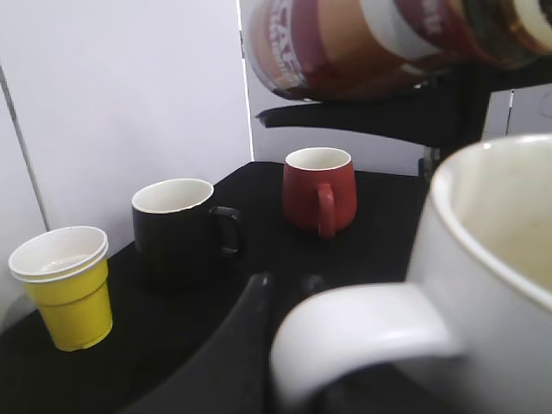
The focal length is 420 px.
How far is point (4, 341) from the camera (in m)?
0.369
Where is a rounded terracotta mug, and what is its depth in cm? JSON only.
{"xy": [319, 197], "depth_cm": 46.0}
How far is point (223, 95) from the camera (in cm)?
66.5
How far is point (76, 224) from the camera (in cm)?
44.1
